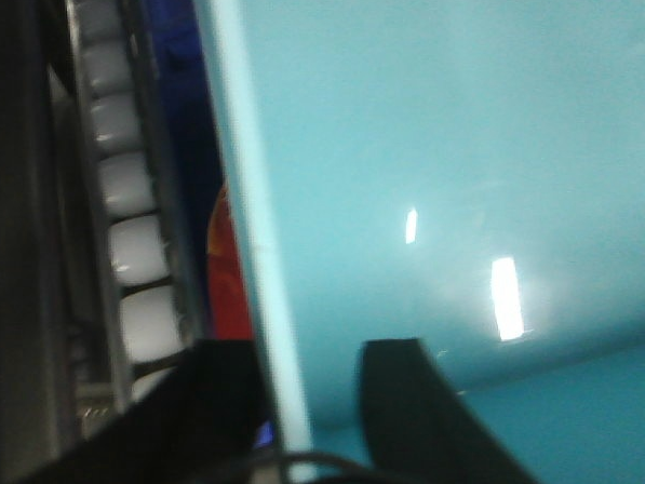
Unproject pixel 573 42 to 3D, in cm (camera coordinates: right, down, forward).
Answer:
(9.5, -7.6, 20.4)

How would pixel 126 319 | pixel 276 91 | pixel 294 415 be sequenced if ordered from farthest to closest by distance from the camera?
pixel 126 319, pixel 276 91, pixel 294 415

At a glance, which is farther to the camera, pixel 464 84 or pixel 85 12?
pixel 85 12

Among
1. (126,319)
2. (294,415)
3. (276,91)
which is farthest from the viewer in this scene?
(126,319)

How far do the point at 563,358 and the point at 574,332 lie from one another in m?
0.011

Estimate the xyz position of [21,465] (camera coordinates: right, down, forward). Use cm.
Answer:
(-12.3, 9.1, 21.9)

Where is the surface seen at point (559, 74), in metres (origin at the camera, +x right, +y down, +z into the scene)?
(0.089, -0.064, 0.203)

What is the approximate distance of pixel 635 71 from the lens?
21.0cm

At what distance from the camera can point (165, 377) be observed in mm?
94

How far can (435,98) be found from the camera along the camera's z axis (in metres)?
0.185

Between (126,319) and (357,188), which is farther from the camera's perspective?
(126,319)

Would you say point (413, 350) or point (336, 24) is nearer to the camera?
point (413, 350)

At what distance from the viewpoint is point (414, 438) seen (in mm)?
79

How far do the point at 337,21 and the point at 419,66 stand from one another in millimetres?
32

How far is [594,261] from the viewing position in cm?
20.9

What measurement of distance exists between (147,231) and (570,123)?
19.0 centimetres

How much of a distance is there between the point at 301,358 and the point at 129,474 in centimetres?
11.3

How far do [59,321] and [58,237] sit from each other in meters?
0.039

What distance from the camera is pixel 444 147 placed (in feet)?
0.606

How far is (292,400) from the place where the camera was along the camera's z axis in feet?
0.310

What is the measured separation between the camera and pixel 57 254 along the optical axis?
0.240 m

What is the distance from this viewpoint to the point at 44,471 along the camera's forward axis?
6.7cm

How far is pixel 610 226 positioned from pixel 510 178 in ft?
0.159
